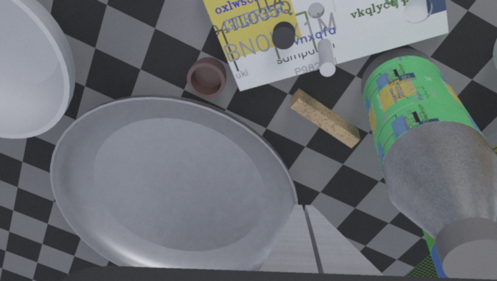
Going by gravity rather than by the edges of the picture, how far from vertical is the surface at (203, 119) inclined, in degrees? 74
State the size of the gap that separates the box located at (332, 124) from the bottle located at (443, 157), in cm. 2.1
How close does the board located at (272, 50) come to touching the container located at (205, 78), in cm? 0.6
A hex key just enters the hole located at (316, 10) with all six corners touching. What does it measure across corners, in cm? 1.2
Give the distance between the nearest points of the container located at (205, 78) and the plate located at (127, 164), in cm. 0.4
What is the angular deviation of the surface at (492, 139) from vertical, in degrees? 0
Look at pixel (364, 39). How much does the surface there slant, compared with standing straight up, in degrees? 90
